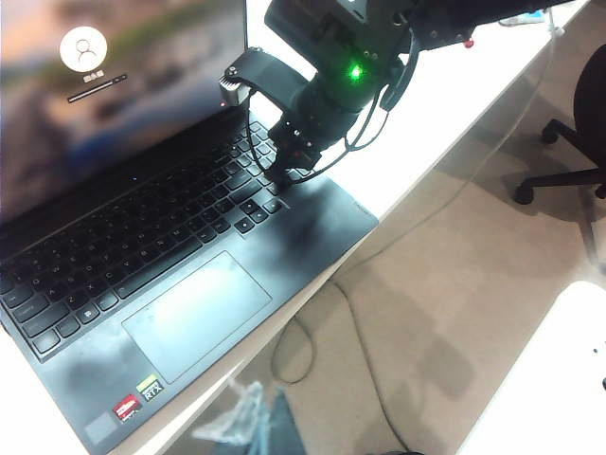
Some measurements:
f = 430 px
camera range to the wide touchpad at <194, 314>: 413 millimeters
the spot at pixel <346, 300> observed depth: 1275 millimeters
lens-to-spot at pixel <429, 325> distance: 1261 millimeters
